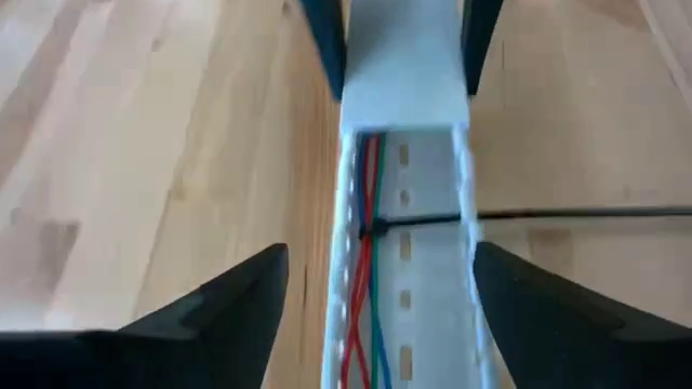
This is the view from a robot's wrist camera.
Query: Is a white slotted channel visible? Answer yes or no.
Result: Yes
